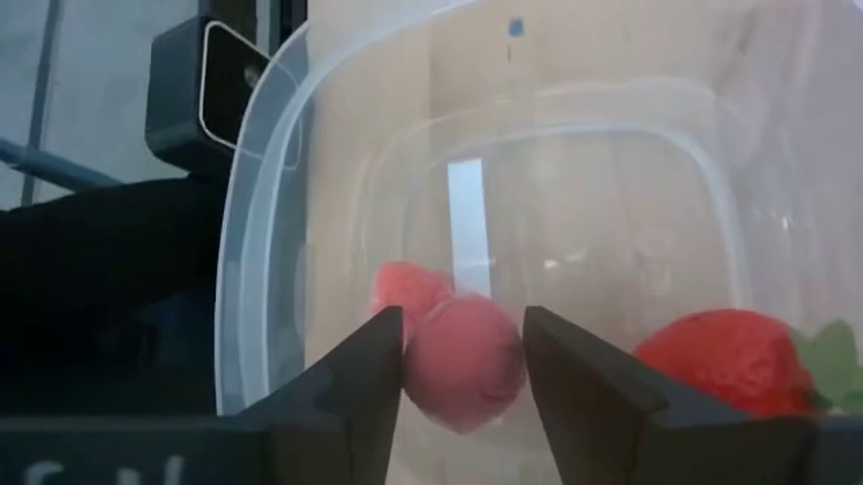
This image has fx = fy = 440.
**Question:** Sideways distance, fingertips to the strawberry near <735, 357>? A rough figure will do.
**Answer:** 0.05 meters to the right

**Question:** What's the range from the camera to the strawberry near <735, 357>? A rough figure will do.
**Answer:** 0.09 meters

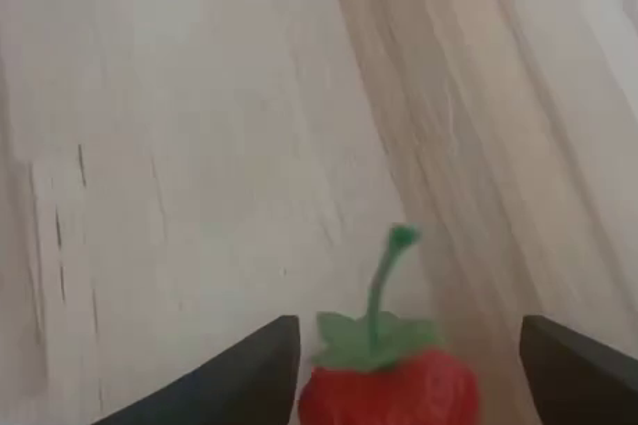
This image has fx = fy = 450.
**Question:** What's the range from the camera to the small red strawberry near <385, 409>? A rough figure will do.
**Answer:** 0.09 meters

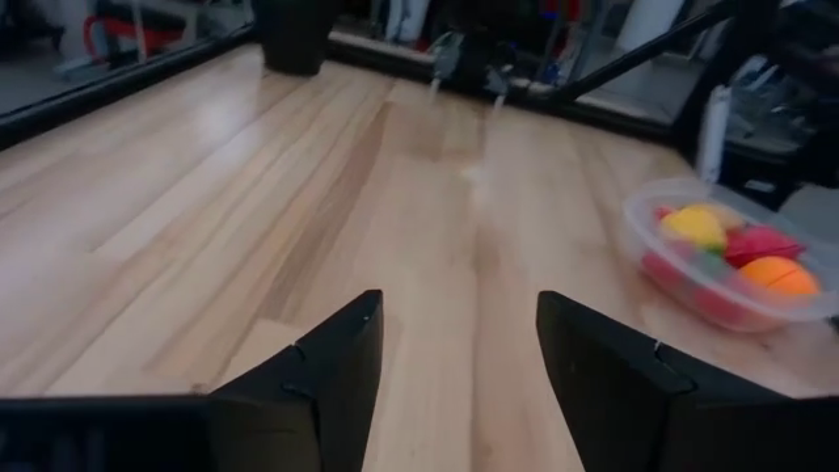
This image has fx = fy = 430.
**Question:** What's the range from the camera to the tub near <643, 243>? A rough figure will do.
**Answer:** 0.39 meters

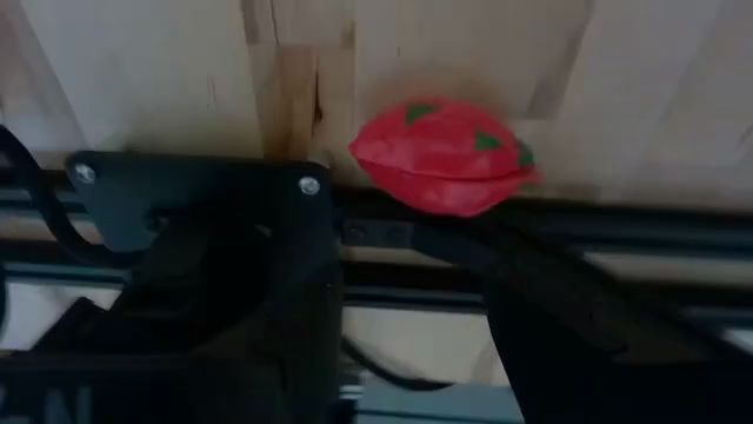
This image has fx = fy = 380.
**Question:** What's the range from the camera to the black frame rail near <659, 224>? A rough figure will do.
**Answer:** 0.20 meters

